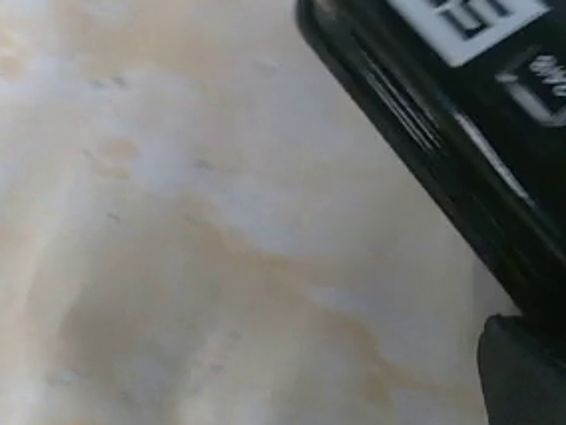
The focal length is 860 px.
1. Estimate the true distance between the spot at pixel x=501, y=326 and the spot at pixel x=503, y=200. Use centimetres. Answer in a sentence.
In the real scene, the spot at pixel x=501, y=326 and the spot at pixel x=503, y=200 are separated by 3.4 centimetres, point to point.
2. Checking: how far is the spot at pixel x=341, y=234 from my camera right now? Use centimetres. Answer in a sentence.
The camera is separated from the spot at pixel x=341, y=234 by 15.8 centimetres.
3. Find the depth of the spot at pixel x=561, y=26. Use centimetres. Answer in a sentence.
The distance from the camera to the spot at pixel x=561, y=26 is 11.1 centimetres.
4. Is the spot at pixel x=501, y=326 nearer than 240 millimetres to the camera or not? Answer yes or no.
yes
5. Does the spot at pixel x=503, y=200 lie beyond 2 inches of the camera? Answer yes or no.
yes
